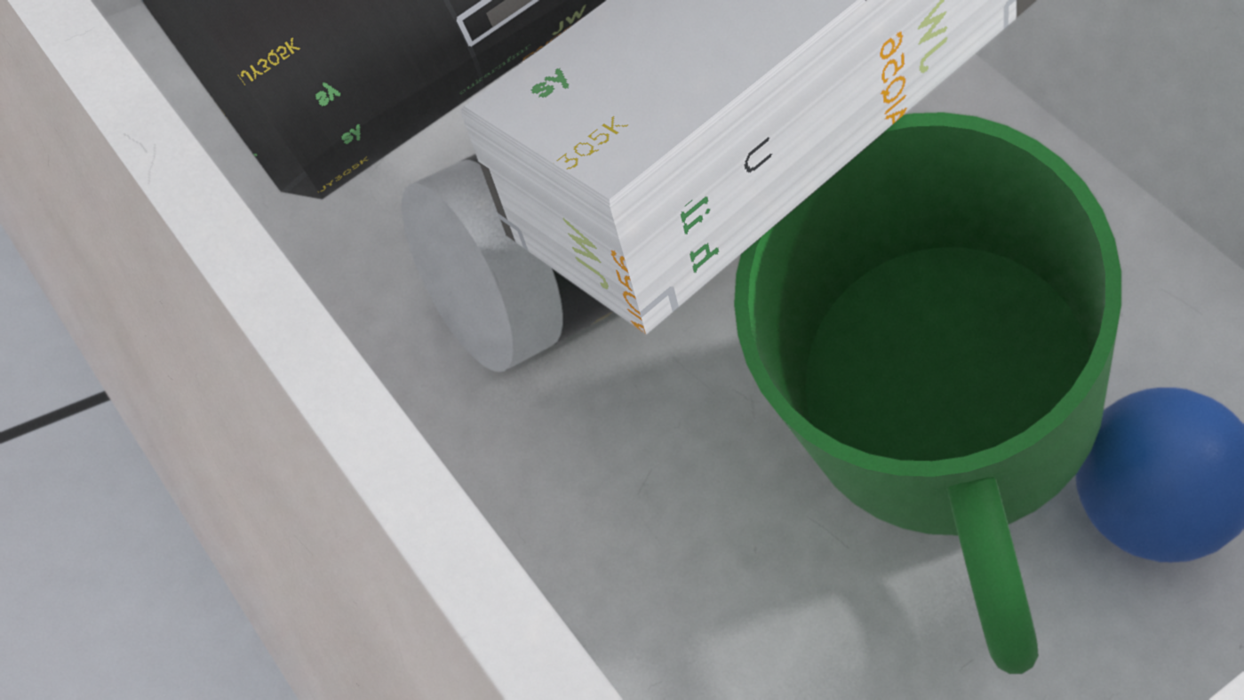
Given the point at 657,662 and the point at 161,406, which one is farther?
the point at 657,662

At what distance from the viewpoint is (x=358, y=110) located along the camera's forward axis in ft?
0.917

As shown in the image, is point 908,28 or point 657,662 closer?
point 908,28

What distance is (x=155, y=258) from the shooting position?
0.726 ft

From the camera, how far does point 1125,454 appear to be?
13.59 inches

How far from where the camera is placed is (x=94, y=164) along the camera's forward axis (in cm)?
22.9

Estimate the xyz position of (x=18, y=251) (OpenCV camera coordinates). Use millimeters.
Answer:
(-171, -28, 417)

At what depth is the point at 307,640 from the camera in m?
0.277

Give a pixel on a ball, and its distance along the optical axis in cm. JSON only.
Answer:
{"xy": [1166, 475], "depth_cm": 33.9}

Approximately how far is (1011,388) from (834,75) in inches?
4.55

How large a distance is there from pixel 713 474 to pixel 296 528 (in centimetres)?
16.8

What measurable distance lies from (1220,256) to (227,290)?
0.332 meters

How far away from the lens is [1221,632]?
357 millimetres

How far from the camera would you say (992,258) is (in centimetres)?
36.9

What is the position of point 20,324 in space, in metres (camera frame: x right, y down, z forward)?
(-0.164, -0.007, 0.401)

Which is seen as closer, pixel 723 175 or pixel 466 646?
pixel 466 646

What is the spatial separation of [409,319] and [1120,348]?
19.8cm

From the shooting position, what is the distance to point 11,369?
39.2 cm
